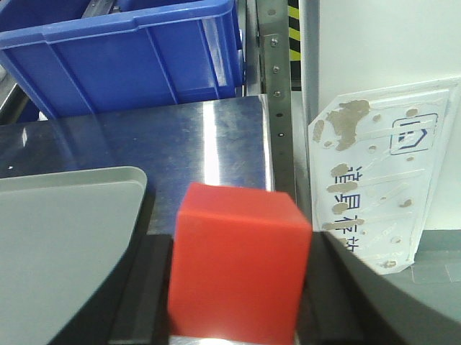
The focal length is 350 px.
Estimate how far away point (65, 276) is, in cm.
33.6
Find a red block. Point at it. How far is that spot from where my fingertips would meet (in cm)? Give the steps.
Where the fingertips would meet: at (229, 247), depth ≈ 12.0 cm
Red block: at (242, 238), depth ≈ 9.4 cm
Ahead = object depth − fingertip depth = 9.4 − 12.0 = -2.6 cm
Right of the fingertips ≈ 0.3 cm
Down from the fingertips ≈ -0.9 cm
Straight-line distance = √(ahead² + right² + down²) = √((-2.6)² + 0.3² + (-0.9)²) = 2.8 cm
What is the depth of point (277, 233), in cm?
9.4
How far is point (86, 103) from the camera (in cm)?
55.5
